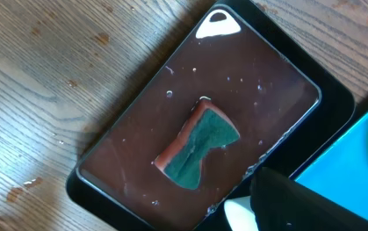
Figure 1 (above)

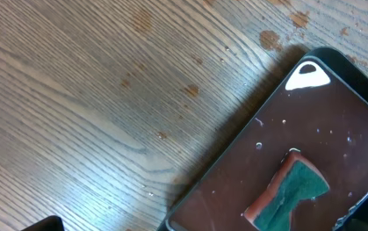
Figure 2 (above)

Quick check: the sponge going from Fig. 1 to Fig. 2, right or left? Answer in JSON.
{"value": "right"}
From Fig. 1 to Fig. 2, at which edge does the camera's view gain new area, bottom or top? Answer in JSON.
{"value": "top"}
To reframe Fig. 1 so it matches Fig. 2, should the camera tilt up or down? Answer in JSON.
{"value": "up"}
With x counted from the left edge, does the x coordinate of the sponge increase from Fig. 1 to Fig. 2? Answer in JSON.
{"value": "yes"}
